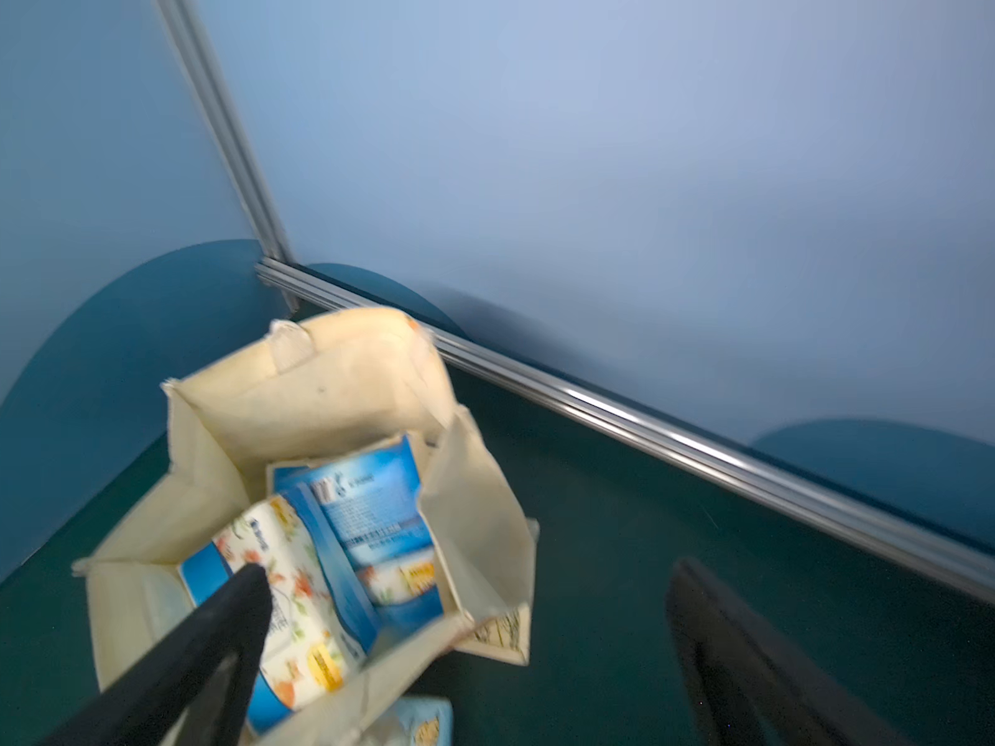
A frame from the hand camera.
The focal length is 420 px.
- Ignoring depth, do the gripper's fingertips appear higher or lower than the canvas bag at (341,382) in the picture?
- Lower.
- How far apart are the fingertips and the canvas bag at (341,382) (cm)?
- About 35.0cm.
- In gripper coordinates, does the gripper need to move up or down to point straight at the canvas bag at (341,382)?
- Down.
